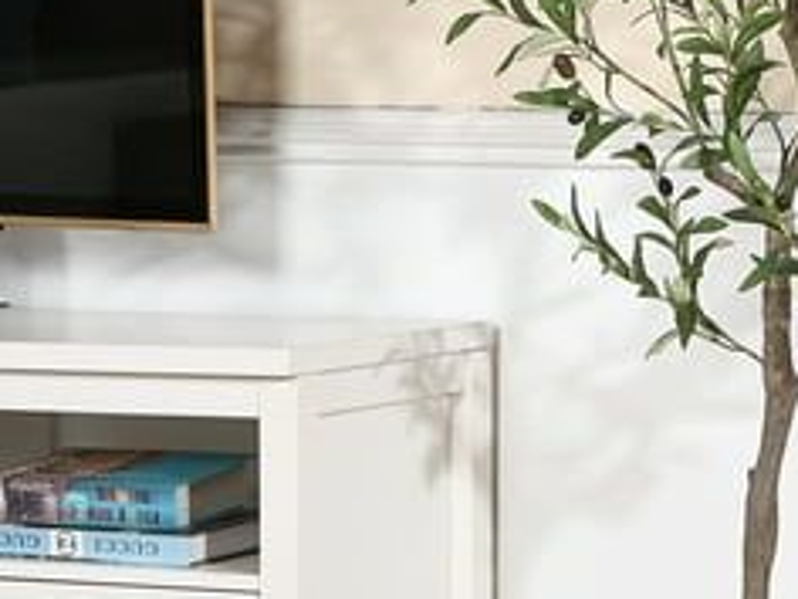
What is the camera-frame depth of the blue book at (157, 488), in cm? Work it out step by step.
Opposite edges: (63, 493), (256, 492)
Actual size across the line of sight ≈ 19.2 cm
Apparent size = √((256 − 63)² + (493 − 492)²) = 193 px
Focal length ≈ 5230 px
Depth = focal length × actual size ÷ apparent size = 5230 × 19.2 ÷ 193 = 520.3 cm
